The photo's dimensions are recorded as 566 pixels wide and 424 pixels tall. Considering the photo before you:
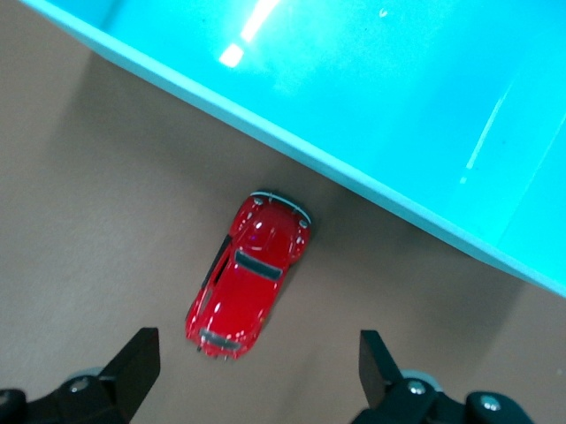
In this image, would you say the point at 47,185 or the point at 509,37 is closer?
the point at 47,185

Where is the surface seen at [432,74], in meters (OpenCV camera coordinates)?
(0.101, -0.095, 0.232)

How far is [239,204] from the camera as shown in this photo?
226mm

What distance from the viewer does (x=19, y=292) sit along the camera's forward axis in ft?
0.699

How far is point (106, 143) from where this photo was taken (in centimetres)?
21.2

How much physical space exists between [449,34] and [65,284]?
30.4 cm

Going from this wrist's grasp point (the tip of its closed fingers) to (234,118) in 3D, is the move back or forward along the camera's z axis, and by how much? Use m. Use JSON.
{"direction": "back", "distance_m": 0.023}

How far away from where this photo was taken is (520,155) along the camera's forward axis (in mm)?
245

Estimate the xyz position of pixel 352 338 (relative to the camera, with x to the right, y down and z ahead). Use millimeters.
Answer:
(48, 90, 244)

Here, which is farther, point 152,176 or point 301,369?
point 301,369

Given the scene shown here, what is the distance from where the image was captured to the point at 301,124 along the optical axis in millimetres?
223

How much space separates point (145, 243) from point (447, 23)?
25.0cm

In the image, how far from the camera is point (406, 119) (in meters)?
0.233

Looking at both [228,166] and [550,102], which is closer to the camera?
[228,166]

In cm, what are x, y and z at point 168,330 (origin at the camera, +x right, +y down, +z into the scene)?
(-7.8, 7.8, 22.7)

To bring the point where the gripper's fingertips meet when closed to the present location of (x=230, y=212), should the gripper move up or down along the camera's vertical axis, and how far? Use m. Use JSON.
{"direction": "up", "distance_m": 0.060}

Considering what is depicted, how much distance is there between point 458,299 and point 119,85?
27.5cm

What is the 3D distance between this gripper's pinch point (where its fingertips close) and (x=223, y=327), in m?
0.044

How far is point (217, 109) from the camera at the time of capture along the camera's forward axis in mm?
137

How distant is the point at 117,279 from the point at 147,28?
0.158 meters

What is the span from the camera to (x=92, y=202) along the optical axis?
214 millimetres

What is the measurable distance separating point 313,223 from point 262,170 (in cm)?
5.0

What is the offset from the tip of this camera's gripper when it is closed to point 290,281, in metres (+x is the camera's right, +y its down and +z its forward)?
(0.015, -0.013, 0.071)

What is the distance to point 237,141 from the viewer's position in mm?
221

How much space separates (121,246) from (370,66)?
20.0cm
